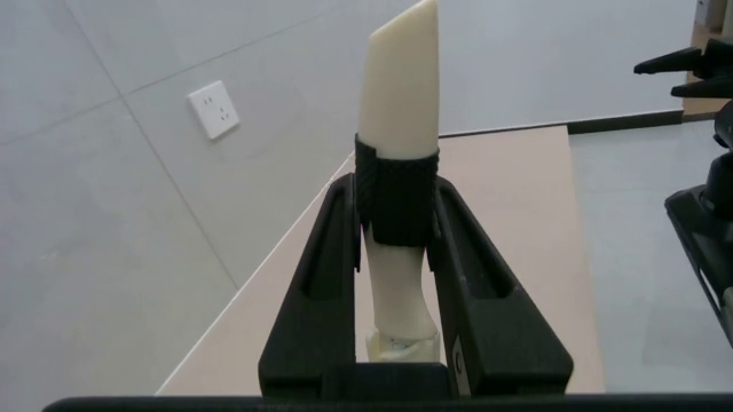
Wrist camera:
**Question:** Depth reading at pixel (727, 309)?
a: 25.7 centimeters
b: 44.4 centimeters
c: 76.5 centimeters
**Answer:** b

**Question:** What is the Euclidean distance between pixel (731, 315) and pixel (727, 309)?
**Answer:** 0.7 centimeters

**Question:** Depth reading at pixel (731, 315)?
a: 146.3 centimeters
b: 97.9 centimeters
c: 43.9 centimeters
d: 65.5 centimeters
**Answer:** c

